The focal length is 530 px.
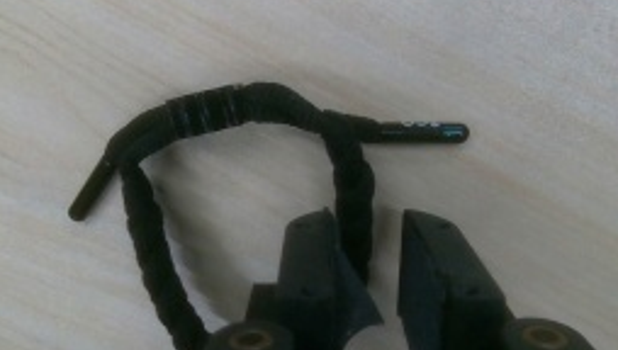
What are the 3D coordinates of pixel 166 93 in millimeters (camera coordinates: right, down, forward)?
(-31, -18, 119)

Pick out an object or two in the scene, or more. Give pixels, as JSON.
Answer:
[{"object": "black cord", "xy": [229, 110]}]

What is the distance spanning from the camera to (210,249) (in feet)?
0.41

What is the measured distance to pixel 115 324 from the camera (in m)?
0.13

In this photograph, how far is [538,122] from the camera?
4.41 inches

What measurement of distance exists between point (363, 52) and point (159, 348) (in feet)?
0.28

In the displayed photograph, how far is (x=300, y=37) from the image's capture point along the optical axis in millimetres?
114

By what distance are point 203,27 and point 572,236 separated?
0.304 feet

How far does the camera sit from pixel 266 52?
0.379 ft

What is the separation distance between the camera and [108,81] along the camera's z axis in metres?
0.12

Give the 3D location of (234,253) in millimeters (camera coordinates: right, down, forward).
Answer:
(-18, 19, 126)

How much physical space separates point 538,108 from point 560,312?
4.7cm

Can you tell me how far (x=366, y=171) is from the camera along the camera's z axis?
0.342 feet

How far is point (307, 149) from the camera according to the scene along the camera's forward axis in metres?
0.12

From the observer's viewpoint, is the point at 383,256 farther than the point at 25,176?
No

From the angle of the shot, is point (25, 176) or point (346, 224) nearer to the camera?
point (346, 224)

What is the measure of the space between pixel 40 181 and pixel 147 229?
0.128 ft
